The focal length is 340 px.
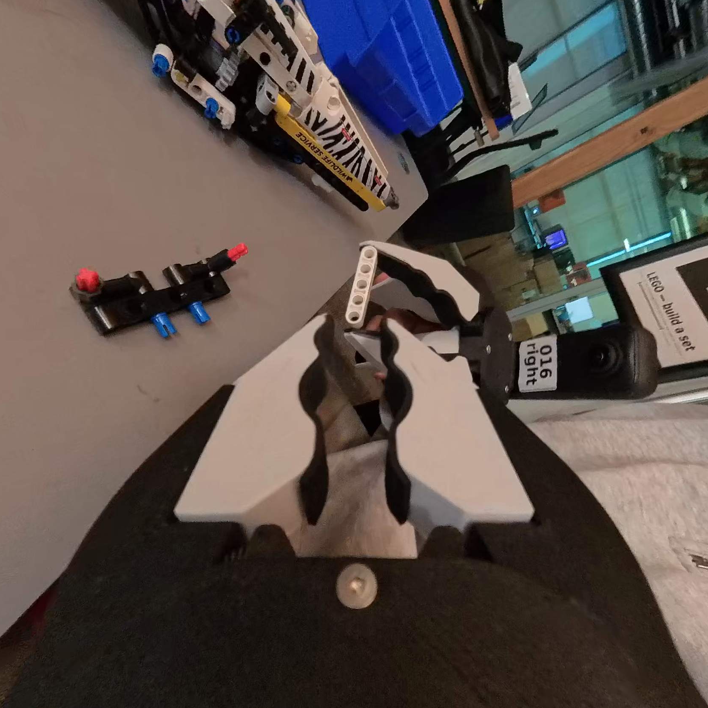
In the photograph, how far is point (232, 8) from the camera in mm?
149

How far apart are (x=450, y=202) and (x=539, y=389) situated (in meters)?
2.652

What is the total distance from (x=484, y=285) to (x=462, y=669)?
224 mm

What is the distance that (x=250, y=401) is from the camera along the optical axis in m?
0.090

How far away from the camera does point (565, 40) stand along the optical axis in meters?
4.699

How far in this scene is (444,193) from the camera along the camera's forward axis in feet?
8.469

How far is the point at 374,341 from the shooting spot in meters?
0.158

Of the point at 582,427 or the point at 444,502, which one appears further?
the point at 582,427

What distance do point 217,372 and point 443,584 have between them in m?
0.117

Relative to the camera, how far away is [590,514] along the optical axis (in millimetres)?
63

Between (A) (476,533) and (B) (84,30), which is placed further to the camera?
(B) (84,30)

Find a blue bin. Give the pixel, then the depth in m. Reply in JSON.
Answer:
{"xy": [374, 32], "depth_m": 0.315}

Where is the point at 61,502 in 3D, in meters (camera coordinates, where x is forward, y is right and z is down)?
(0.092, -0.076, 0.039)

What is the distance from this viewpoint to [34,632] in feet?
0.274

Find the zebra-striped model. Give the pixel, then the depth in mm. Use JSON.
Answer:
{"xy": [334, 134], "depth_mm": 203}

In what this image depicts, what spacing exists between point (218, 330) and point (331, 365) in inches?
5.41

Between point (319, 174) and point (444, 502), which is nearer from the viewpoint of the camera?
point (444, 502)

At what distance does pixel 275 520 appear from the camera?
67 millimetres

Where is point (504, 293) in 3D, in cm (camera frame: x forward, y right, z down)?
(438.0, 196.2, -78.8)
